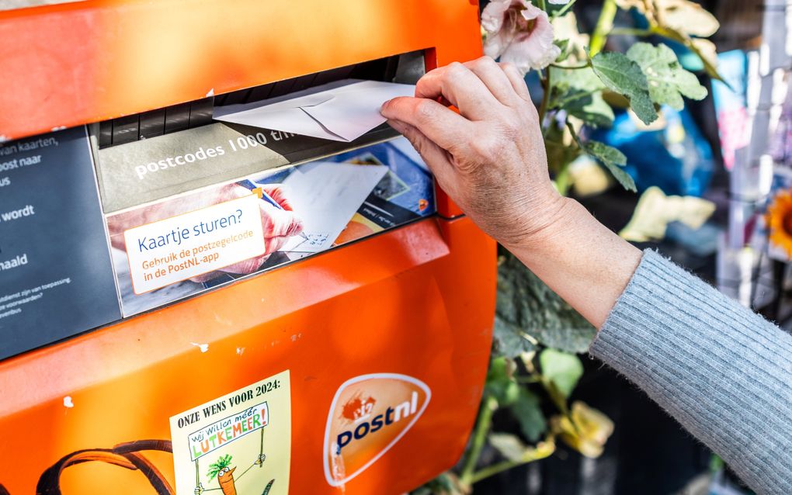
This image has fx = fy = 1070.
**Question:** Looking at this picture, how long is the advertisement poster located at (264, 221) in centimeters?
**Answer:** 26.2

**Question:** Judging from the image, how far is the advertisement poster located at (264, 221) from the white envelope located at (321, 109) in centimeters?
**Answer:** 10.3

